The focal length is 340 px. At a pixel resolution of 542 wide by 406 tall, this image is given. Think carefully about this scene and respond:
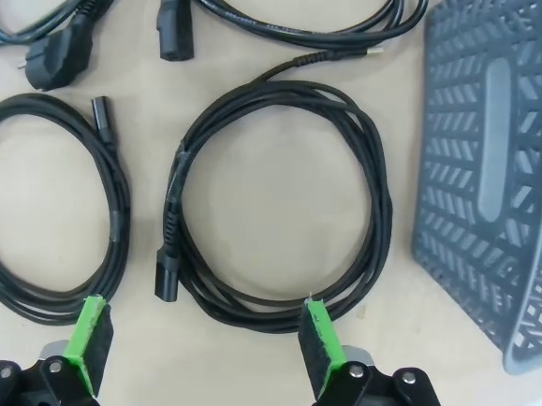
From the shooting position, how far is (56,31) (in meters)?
0.167

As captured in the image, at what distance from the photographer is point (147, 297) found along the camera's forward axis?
0.229 meters

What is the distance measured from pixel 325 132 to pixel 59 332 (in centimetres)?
25.8

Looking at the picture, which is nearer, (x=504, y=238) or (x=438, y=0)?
(x=504, y=238)

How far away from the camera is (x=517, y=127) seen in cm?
12.4

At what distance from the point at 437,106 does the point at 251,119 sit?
12.3 cm

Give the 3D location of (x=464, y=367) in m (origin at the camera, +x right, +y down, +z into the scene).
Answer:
(0.195, 0.162, 0.274)

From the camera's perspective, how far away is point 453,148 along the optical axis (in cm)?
18.5

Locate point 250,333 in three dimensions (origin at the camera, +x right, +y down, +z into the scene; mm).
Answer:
(-15, 97, 242)

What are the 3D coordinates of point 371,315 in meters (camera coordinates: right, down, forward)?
(0.079, 0.087, 0.249)

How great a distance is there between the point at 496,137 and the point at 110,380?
324mm

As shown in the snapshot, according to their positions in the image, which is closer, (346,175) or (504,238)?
(504,238)

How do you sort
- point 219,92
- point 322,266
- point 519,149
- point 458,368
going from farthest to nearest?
point 458,368, point 322,266, point 219,92, point 519,149

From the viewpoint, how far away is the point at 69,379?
0.235 ft

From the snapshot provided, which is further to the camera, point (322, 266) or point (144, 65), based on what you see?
point (322, 266)

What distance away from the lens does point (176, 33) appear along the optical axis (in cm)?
18.1

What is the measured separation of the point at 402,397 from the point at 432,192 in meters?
0.164

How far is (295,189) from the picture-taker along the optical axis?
224mm

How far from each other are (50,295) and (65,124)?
12.8cm

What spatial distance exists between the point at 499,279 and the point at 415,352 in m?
0.158

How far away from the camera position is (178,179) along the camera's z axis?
20.2 centimetres

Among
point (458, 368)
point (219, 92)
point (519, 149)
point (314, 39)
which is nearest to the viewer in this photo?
point (519, 149)

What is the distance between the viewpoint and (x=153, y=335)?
0.235 m
